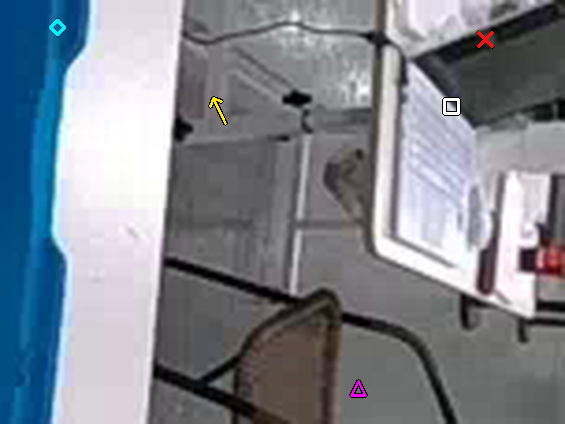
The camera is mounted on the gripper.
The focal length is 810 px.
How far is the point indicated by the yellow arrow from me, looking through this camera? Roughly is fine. approximately 4 feet
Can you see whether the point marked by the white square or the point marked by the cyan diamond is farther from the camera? the point marked by the white square
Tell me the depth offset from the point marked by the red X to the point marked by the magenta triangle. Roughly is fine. approximately 7 feet
